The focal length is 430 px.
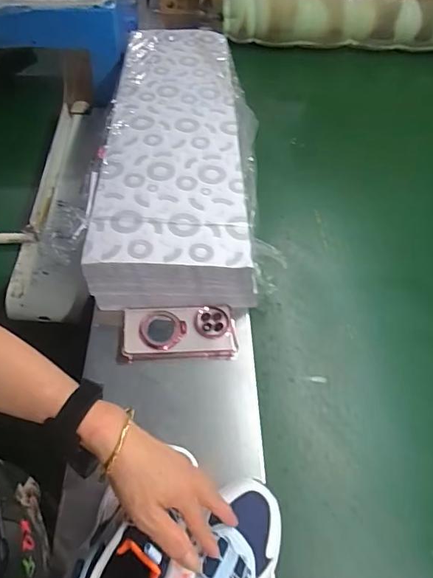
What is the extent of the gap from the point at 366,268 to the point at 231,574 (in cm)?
51.4

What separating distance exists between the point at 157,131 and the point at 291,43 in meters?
0.725

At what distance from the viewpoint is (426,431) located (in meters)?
0.644

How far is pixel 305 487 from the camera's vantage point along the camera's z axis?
23.05 inches

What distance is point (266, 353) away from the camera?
67.3cm

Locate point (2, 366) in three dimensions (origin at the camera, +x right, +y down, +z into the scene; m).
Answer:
(-0.187, 0.066, 0.371)

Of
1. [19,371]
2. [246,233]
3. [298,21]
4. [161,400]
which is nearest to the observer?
[19,371]

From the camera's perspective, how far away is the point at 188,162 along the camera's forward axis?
2.387 feet

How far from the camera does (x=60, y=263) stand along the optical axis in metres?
0.757

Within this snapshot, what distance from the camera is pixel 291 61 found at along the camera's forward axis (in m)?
1.237

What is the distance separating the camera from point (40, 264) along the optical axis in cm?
76.3

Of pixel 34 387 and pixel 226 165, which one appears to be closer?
pixel 34 387

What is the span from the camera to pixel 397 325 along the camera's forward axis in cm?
71.8

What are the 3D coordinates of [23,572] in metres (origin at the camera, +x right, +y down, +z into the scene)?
(-0.147, 0.211, 0.345)

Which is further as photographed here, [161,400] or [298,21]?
[298,21]

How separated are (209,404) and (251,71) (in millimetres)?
1004

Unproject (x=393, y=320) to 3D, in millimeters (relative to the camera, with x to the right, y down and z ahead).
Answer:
(277, 45, 721)

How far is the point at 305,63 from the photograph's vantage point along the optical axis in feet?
4.065

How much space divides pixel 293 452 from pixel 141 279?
30.6 centimetres

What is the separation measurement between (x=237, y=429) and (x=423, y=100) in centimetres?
114.4

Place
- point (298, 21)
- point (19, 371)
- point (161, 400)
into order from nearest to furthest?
point (19, 371)
point (161, 400)
point (298, 21)

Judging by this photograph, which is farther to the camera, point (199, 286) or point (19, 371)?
point (199, 286)

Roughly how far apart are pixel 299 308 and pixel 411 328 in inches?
6.70
